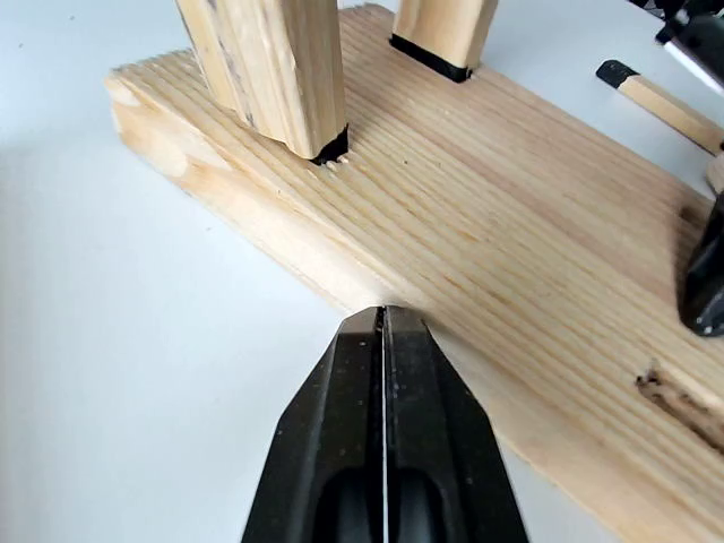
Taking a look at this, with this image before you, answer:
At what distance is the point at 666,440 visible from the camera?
0.08 meters

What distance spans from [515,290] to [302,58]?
0.269 ft

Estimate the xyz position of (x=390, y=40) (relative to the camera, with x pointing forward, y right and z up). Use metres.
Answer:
(0.159, 0.008, 0.117)

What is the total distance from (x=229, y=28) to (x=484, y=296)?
3.73 inches

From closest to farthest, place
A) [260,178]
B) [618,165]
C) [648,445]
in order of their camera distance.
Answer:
[648,445] < [260,178] < [618,165]

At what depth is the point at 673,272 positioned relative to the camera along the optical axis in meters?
0.11

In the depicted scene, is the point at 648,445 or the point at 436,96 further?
the point at 436,96

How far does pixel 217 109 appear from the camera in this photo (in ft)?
0.37

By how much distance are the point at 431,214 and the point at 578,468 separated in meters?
0.08

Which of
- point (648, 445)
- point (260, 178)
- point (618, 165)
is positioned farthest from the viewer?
point (618, 165)

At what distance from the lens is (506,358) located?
8.6cm

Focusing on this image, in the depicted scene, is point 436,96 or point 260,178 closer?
point 260,178

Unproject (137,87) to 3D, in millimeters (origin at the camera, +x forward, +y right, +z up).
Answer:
(111, -76, 67)

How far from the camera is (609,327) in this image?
0.10m

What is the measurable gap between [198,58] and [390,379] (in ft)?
0.36

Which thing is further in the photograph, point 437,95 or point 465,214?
point 437,95

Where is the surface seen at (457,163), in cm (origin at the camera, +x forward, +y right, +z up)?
(12.2, 3.0, 4.6)

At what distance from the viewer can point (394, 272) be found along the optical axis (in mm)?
94

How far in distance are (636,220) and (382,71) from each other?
0.376ft

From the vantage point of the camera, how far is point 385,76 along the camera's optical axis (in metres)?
0.14

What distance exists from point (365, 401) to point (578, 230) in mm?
97

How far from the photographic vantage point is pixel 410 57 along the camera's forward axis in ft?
0.52

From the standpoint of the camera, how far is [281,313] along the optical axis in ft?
0.36
